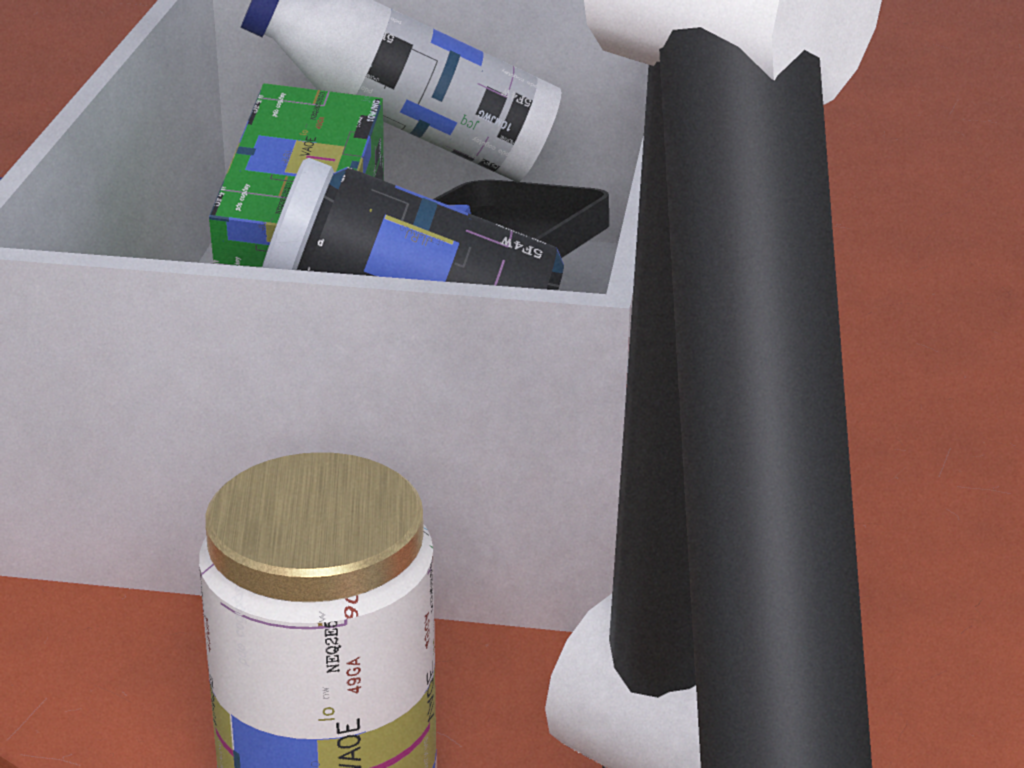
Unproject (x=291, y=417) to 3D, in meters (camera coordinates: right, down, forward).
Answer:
(-0.097, 0.015, 0.878)

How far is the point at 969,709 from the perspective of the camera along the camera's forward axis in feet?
2.854

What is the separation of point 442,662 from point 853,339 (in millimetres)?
373

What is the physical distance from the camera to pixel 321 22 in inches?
42.61

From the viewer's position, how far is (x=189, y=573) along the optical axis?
931 millimetres

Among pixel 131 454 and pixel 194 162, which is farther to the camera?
pixel 194 162

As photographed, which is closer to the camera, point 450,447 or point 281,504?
point 281,504

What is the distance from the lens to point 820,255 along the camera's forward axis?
55.0 cm

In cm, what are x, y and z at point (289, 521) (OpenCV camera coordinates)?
(-8.3, 5.1, 74.6)

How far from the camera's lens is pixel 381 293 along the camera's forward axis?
0.839 metres

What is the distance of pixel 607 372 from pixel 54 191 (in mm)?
303

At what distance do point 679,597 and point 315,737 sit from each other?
0.171 metres

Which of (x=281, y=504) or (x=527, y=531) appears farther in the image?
(x=527, y=531)

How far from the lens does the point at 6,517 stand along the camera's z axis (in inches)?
36.62

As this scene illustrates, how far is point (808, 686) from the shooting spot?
0.521 meters

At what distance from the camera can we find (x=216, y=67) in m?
1.223

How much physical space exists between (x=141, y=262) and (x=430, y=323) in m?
0.128
